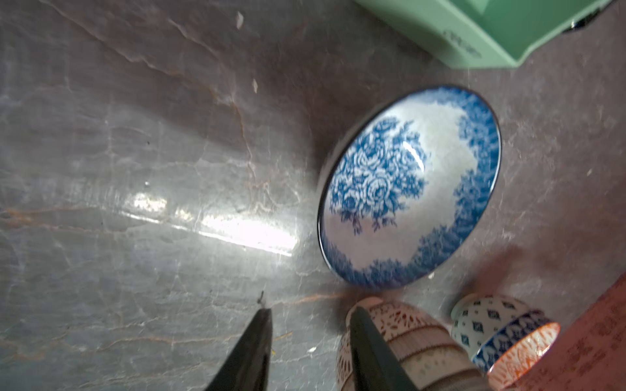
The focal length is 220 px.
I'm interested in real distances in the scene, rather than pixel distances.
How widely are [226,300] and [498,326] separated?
28.9 cm

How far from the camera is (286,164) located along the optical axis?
5.91 inches

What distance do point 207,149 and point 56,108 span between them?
0.066 metres

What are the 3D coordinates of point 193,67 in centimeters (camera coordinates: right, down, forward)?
(-6.0, -6.1, 11.4)

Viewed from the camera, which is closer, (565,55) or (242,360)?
(242,360)

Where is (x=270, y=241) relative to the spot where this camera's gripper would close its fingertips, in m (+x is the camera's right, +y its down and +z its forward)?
(-0.031, -0.016, 0.075)

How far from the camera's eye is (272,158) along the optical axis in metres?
0.145

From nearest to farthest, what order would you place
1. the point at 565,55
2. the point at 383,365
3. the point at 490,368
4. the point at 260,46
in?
the point at 383,365
the point at 260,46
the point at 565,55
the point at 490,368

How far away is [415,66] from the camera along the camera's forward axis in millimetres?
151

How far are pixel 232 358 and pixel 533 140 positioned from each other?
306 millimetres

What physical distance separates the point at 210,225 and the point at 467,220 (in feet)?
0.577

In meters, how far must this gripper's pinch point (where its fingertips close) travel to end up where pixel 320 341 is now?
0.179

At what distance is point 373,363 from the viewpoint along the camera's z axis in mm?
65

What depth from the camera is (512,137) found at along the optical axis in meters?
0.209

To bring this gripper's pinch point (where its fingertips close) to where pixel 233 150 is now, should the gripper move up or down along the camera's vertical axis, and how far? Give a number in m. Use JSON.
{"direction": "up", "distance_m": 0.076}

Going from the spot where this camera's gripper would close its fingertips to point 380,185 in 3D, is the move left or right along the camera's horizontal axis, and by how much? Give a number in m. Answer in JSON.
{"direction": "right", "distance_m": 0.054}

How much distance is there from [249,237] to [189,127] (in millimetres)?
80

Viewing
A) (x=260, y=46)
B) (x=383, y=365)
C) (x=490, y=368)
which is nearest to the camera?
(x=383, y=365)

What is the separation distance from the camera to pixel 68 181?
0.382 feet

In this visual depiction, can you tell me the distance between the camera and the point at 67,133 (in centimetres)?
10.8

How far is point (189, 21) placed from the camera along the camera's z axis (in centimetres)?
10.6

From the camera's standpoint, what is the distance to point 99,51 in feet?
0.331

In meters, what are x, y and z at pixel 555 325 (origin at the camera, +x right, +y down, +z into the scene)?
(0.271, 0.137, 0.243)

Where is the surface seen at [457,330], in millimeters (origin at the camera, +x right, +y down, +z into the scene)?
(190, 165, 283)

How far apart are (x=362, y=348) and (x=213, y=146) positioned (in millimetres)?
121

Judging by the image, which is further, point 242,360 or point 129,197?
point 129,197

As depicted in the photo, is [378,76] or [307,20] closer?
[307,20]
